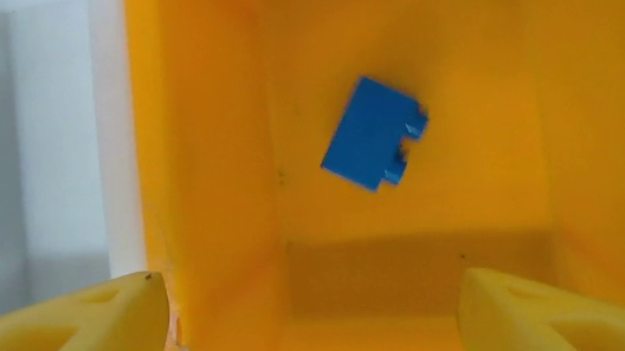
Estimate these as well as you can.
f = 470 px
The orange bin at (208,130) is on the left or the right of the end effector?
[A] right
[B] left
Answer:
B
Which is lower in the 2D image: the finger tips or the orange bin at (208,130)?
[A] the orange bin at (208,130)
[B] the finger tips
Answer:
B
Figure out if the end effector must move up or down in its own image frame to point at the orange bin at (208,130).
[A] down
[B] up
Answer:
B
